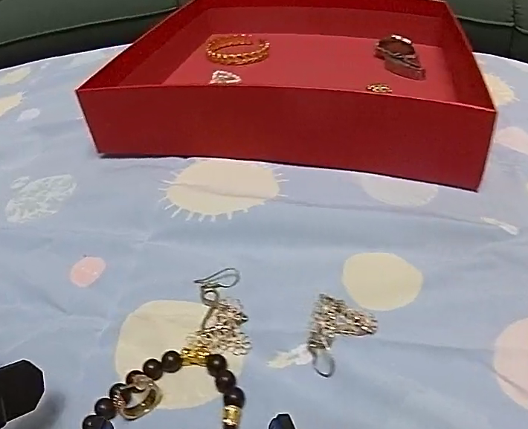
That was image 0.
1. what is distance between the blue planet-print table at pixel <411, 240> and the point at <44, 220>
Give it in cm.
About 20.1 cm.
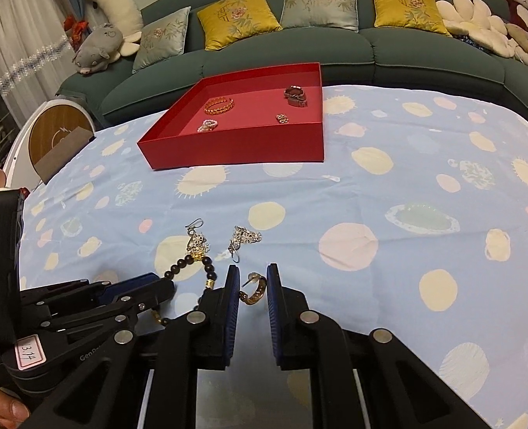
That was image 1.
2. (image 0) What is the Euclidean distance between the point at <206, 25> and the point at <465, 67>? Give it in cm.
About 26.3 cm.
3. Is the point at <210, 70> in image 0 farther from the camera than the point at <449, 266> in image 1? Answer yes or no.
Yes.
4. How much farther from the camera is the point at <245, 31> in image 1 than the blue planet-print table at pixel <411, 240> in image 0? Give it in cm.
75.6 cm.
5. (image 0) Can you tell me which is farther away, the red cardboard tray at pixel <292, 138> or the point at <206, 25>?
The point at <206, 25>.
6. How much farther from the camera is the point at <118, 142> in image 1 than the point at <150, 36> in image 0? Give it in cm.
9.8 cm.
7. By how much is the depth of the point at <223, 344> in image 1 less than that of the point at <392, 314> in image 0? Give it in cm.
11.1 cm.
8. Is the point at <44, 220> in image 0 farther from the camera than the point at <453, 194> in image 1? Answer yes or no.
Yes.
